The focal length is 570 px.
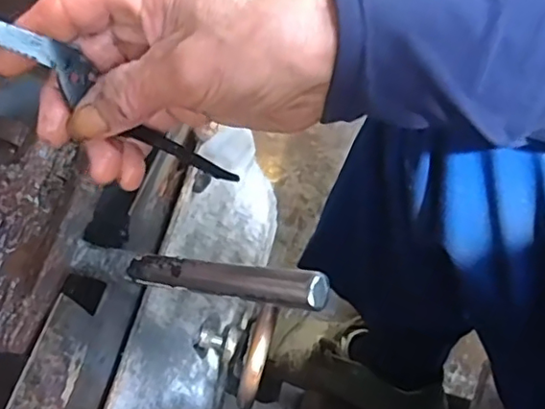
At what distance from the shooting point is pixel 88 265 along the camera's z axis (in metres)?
0.366

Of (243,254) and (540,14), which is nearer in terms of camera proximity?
(540,14)

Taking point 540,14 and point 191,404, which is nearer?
point 540,14

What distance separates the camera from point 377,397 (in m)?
0.640

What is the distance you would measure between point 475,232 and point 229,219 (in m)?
0.278

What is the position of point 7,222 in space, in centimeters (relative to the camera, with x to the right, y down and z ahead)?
(-17.2, 1.2, 36.5)

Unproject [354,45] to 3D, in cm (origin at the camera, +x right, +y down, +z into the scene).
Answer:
(3.3, -6.4, 25.3)

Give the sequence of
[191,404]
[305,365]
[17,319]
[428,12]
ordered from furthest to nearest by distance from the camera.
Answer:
1. [305,365]
2. [191,404]
3. [17,319]
4. [428,12]

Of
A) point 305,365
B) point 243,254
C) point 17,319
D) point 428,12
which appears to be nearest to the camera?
point 428,12

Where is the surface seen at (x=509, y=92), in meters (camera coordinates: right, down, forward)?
(0.106, -0.048, 0.275)

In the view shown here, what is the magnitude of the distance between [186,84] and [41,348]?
179 mm

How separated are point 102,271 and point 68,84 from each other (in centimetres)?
13.3

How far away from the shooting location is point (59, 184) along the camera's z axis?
38.6cm

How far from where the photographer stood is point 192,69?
24.4 centimetres

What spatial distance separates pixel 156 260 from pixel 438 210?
172mm

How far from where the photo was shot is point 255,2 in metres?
0.250

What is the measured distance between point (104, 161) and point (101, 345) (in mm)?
176

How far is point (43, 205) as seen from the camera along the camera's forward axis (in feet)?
1.241

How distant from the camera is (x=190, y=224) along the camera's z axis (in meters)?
0.510

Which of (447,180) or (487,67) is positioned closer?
(487,67)

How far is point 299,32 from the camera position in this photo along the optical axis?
249 mm

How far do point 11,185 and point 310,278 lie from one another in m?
0.215

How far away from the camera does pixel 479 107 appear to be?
27.9 cm
